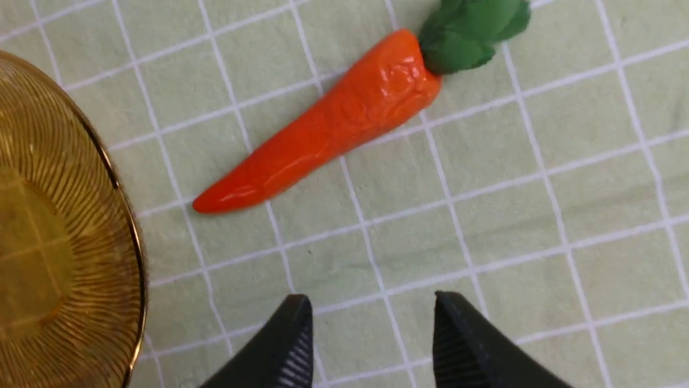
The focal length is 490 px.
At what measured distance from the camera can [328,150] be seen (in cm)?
23.4

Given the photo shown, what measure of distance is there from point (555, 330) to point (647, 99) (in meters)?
0.121

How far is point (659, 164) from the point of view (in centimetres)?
23.6

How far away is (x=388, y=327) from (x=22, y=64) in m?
0.231

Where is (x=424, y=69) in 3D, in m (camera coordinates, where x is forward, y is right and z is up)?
(0.216, 0.031, 0.059)

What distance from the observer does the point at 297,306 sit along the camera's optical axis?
4.17 inches

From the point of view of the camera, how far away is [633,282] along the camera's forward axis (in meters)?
0.242

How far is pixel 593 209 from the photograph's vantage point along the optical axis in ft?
0.794

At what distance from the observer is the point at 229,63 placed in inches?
10.37

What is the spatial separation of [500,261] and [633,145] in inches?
3.31

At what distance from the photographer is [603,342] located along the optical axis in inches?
9.73

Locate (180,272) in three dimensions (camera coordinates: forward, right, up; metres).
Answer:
(0.280, -0.100, -0.040)

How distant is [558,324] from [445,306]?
6.77 inches

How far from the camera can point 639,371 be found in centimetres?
24.6

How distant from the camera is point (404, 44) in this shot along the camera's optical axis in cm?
21.4

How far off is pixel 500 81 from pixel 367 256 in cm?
11.2

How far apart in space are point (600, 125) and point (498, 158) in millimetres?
50

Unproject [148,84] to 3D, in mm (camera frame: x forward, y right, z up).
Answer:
(272, -115, 65)
